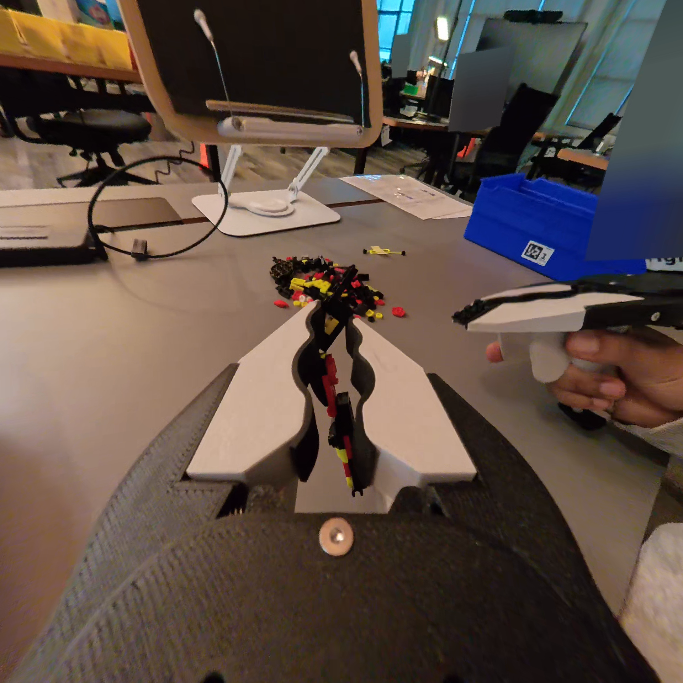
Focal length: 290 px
1. Length of the straight line joining point x=327, y=366 and point x=509, y=225?
a. 51 cm
b. 15 cm
c. 28 cm
a
2. farther from camera: point x=372, y=463 or point x=377, y=317?
a. point x=377, y=317
b. point x=372, y=463
a
3. Where along the depth axis is point x=183, y=378, counting from the camera?
a. 37 cm
b. 88 cm
c. 57 cm
d. 24 cm
d
4. Tell me if point x=327, y=366 is farther away than point x=176, y=524.
a. No
b. Yes
b
5. how far apart point x=377, y=317 and point x=39, y=494
a. 7 cm
b. 15 cm
c. 30 cm
d. 3 cm
c
6. How much distance separates the camera from point x=509, y=225?
a. 30 cm
b. 50 cm
b
7. how far is point x=176, y=524 from point x=183, y=378 in real life
a. 11 cm
b. 21 cm
b
